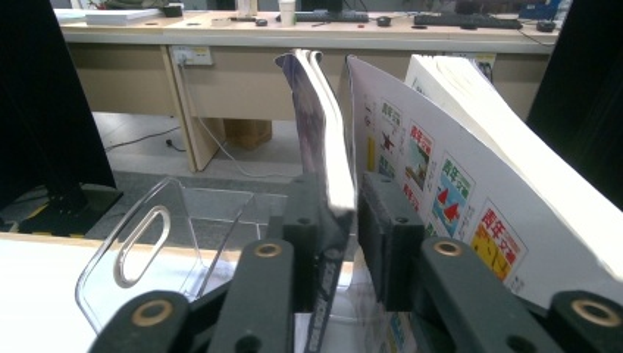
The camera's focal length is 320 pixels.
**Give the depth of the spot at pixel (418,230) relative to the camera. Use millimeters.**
Approximately 74 mm.

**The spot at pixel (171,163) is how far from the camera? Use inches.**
The spot at pixel (171,163) sits about 72.8 in away.

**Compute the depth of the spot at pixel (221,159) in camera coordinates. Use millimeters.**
The spot at pixel (221,159) sits about 1889 mm away.

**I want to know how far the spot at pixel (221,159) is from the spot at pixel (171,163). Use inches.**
Approximately 11.2 in.

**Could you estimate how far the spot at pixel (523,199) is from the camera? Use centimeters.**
9.3 cm from the camera.

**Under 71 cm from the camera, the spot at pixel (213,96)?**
no

